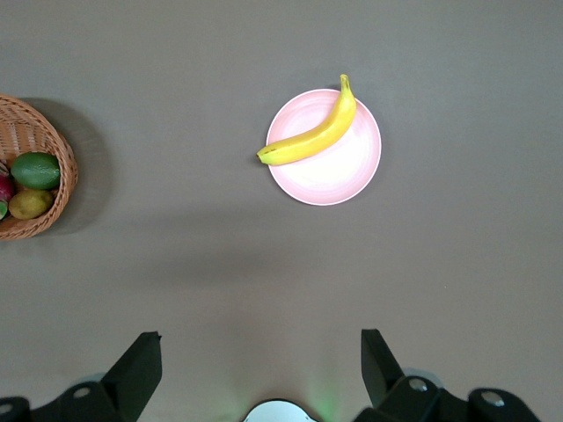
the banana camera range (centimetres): 56.1
